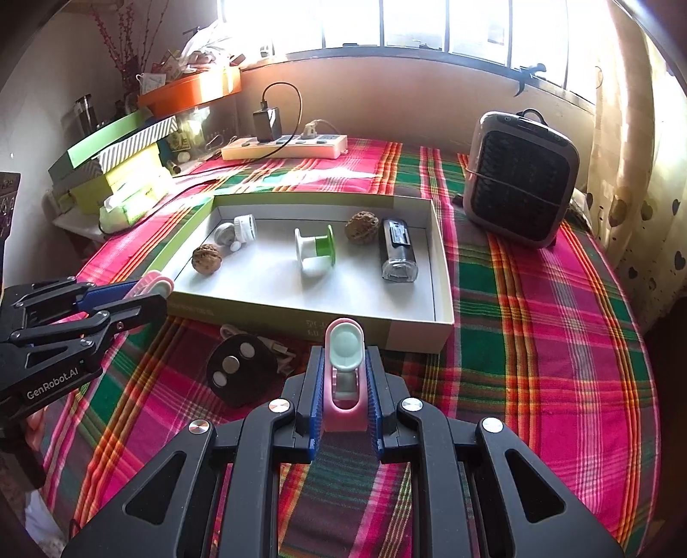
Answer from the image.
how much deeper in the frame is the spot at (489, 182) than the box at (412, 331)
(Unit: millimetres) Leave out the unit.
69
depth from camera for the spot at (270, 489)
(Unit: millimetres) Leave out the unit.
48
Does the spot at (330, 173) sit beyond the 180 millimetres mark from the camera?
yes
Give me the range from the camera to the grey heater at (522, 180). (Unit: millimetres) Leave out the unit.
194
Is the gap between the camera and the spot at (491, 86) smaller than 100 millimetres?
no
